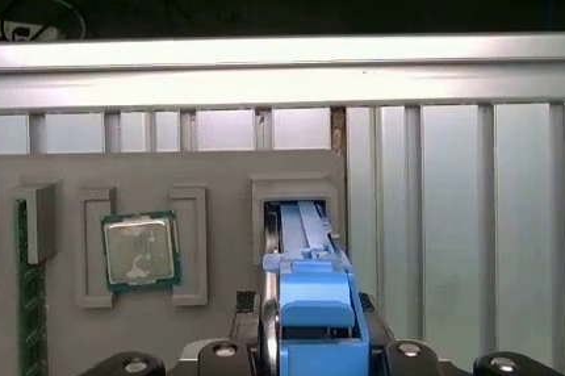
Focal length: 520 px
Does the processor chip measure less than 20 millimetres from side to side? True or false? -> false
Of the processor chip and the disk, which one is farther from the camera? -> the processor chip
